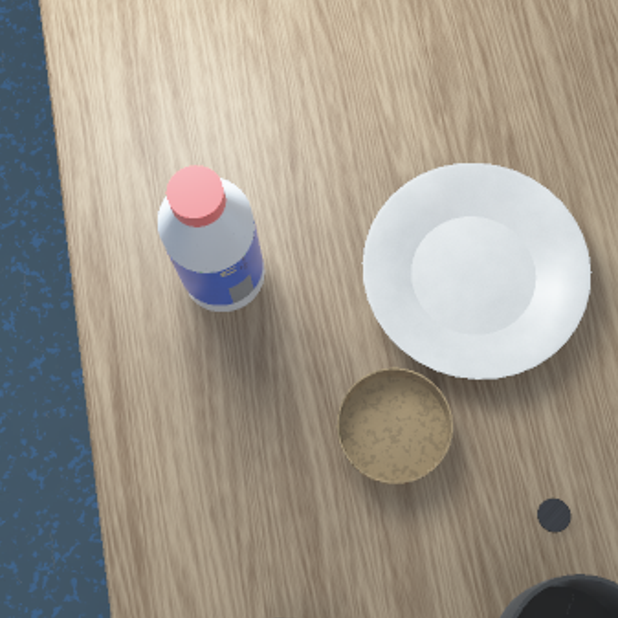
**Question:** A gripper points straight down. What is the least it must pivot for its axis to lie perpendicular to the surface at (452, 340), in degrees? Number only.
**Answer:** 27

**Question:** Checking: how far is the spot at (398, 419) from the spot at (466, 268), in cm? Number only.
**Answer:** 11

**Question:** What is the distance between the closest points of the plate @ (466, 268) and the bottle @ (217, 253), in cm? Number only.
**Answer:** 6

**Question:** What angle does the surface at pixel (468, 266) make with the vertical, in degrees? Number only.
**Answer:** 90

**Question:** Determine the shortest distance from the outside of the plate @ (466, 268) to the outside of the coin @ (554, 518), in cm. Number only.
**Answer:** 8

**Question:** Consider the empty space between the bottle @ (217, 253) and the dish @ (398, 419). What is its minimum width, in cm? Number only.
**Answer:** 9

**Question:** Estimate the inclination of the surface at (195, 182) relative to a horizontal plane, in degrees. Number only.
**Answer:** 0

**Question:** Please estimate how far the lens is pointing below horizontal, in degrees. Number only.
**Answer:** 74

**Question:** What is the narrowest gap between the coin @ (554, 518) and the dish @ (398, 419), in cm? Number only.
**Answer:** 7

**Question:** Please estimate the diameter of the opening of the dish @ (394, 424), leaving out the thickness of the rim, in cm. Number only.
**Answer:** 7

